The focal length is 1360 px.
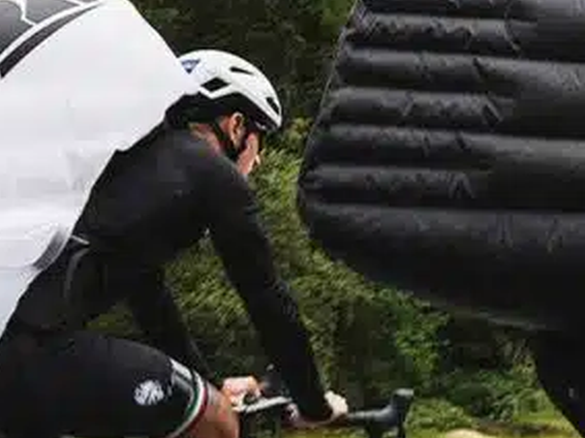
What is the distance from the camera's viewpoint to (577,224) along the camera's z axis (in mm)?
1719

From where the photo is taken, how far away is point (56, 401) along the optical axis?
217 cm

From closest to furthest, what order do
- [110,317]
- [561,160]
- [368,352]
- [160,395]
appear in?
[561,160]
[160,395]
[110,317]
[368,352]

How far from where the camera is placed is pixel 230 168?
7.39ft

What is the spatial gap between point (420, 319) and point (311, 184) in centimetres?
660

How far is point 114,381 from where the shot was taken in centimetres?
217

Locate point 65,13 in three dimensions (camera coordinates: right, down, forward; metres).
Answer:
(-0.39, -0.36, 2.39)

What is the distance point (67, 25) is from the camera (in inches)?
93.4

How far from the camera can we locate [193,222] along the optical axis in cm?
226

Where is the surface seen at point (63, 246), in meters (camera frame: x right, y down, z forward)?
(-0.38, 0.05, 2.26)

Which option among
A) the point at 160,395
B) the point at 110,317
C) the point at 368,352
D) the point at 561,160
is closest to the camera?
the point at 561,160

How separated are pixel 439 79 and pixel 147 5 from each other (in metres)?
7.21

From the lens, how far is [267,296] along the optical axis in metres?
2.26

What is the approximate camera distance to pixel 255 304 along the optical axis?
7.42 feet

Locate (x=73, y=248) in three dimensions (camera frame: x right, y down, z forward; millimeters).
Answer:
(-359, 49, 2262)

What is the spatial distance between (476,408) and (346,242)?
5.98 metres

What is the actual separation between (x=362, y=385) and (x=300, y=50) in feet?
7.72

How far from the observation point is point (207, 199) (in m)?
2.23

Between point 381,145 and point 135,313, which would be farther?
point 135,313

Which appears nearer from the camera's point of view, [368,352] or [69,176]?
[69,176]

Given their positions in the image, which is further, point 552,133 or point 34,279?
point 34,279

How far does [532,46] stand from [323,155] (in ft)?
1.04

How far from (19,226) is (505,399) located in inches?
226
